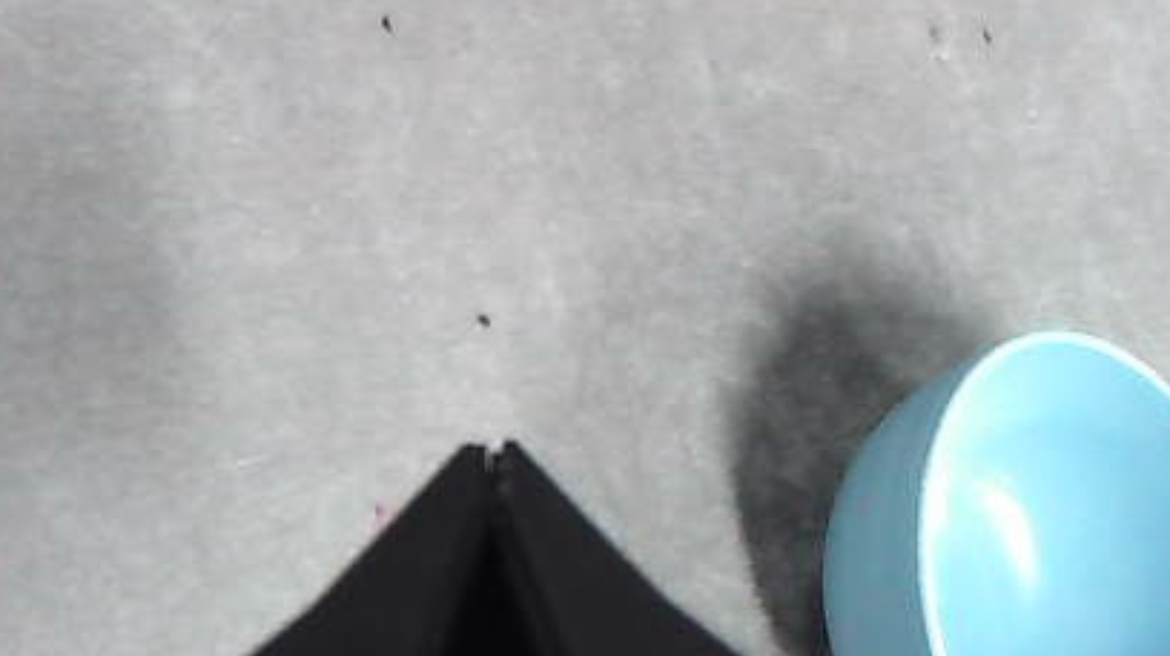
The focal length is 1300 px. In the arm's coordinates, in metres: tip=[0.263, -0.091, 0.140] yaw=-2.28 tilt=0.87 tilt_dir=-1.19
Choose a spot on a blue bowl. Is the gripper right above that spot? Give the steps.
Blue bowl: pixel (1045, 551)
Spot straight below the gripper: (154, 608)
Error right in the image ≈ 0.236 m
Error up in the image ≈ 0.023 m
Image right, in the arm's axes = (cos(yaw), sin(yaw)) = (cos(-2.28), sin(-2.28)) = (-0.651, -0.759)
Image up, in the arm's axes = (-sin(yaw), cos(yaw)) = (0.759, -0.651)
Move = error right × image right + error up × image up = 0.236 × (-0.651, -0.759) + 0.023 × (0.759, -0.651) = (-0.136, -0.194) m
New position = tip + move = (0.263, -0.091) + (-0.136, -0.194) = (0.127, -0.285) m
Length of the move = √((-0.136)² + (-0.194)²) = 0.237 m
Lined up (within 0.02 m)? 0.237 ≥ 0.02, so no
